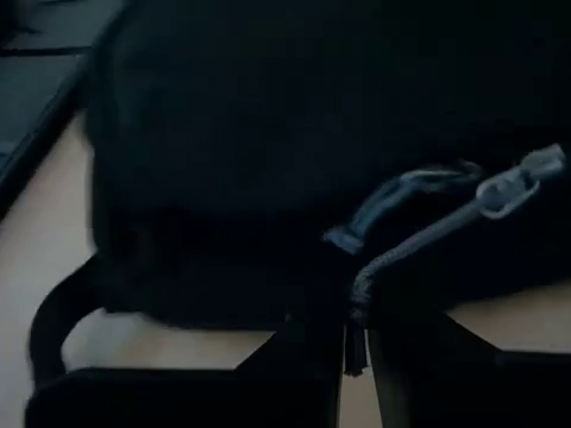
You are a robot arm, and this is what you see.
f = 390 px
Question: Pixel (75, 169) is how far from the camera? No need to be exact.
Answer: The depth is 36 centimetres.

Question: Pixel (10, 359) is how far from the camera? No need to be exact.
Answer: The depth is 28 centimetres.

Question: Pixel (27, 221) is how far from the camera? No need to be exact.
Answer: The depth is 35 centimetres.

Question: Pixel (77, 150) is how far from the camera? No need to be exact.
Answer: The depth is 37 centimetres.

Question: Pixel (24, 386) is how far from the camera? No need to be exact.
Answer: The depth is 27 centimetres.

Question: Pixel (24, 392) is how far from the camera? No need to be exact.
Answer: The depth is 26 centimetres.

